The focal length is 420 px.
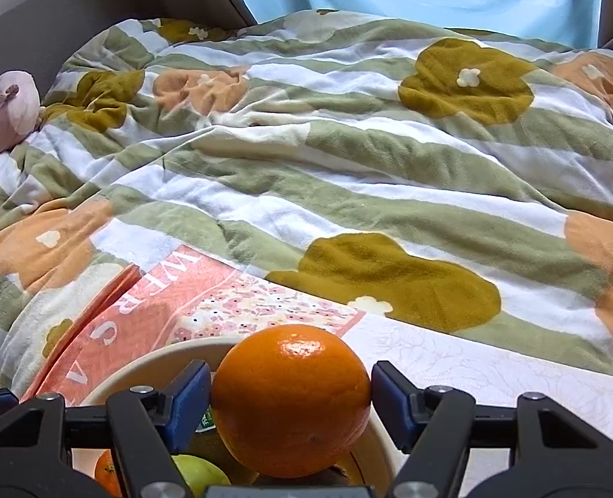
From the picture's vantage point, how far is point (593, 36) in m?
0.942

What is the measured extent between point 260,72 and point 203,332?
2.495ft

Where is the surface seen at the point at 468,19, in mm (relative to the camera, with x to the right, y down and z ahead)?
(490, -688, 1093)

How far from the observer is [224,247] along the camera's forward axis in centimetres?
61.6

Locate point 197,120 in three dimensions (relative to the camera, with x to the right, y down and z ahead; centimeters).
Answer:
(-22.1, -26.6, 83.9)

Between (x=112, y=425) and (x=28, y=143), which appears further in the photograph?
(x=28, y=143)

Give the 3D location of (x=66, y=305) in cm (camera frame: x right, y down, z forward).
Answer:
(-36.8, 8.5, 58.3)

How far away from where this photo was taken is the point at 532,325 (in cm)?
41.4

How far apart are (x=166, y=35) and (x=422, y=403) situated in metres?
1.316

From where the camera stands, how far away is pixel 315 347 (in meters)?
0.132

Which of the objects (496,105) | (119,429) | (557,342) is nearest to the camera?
(119,429)

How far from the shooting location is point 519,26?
1.034 metres

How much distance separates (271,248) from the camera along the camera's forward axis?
58.9 cm

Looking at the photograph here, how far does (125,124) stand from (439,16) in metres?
0.947

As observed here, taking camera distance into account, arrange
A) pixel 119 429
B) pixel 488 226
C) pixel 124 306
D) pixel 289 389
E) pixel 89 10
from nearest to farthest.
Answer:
pixel 119 429
pixel 289 389
pixel 124 306
pixel 488 226
pixel 89 10

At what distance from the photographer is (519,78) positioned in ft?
2.104

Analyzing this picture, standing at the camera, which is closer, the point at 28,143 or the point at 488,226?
the point at 488,226

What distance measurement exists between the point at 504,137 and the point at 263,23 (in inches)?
35.38

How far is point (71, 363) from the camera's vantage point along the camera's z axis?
0.877ft

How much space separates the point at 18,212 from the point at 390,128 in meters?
0.712

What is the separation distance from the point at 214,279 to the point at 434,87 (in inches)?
23.54

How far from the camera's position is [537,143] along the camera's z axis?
57.5 cm

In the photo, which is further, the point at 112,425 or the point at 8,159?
the point at 8,159
